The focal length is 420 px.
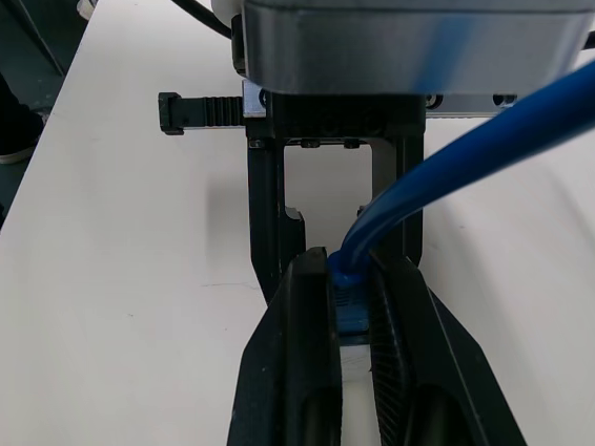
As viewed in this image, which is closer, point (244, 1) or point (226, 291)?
point (244, 1)

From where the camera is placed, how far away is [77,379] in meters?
0.131

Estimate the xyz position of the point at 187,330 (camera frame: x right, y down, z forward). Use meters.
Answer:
(-0.037, 0.037, 0.141)

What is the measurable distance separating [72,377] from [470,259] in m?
0.147

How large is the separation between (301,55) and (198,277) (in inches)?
4.17

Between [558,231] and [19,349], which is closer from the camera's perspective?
[19,349]

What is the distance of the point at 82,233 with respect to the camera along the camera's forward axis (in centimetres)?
16.0

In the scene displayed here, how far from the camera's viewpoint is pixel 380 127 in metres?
0.107

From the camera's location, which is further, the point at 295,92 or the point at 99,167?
the point at 99,167

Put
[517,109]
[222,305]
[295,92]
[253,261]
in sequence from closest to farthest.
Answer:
[517,109] < [295,92] < [253,261] < [222,305]

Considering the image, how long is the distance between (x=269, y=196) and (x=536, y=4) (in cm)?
7.3

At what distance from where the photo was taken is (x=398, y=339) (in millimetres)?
65

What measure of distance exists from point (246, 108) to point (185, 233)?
72 mm

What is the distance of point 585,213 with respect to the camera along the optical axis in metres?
0.177

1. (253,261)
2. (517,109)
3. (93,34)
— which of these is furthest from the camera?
(93,34)

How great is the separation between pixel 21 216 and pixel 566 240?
22.2 centimetres

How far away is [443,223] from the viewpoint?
170 millimetres

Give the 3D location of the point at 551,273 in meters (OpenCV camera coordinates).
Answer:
(0.100, 0.020, 0.160)

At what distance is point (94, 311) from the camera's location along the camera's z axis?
14.4cm

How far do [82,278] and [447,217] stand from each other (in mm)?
144

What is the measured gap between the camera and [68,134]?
187mm

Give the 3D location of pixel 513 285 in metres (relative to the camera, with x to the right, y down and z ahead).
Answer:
(0.083, 0.024, 0.156)

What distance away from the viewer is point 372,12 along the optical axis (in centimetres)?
6.1
